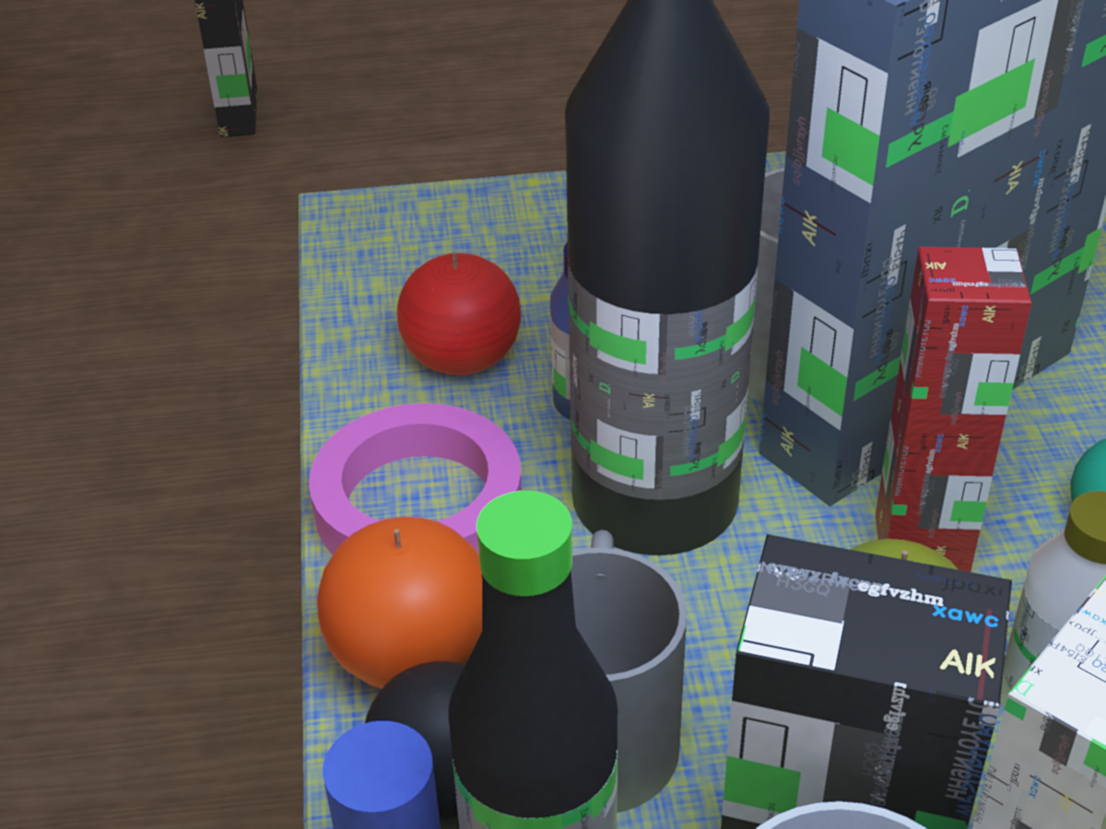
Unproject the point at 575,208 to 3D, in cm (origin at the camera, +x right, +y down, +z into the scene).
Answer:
(1.0, -9.0, 69.3)

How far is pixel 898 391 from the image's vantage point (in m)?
0.75

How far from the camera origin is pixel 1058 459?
2.783ft

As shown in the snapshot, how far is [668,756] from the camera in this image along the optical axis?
26.96 inches

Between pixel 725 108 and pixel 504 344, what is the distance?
272 mm

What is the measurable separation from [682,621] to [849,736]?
11.0 centimetres

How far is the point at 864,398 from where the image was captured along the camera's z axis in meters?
0.79

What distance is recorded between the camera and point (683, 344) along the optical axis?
71.1 centimetres

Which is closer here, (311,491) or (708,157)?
(708,157)

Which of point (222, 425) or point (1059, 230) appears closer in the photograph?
point (1059, 230)

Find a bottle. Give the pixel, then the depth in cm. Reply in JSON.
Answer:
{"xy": [532, 685], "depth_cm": 52.2}

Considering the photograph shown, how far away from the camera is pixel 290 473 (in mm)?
1760

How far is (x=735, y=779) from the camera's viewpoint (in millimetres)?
591

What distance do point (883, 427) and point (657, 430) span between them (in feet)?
0.46

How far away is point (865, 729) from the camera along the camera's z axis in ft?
1.81

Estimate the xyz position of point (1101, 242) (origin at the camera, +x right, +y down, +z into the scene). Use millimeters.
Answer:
(346, -108, 995)

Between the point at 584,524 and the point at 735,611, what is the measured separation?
9.4 cm

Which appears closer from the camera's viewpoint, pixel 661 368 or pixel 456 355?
pixel 661 368
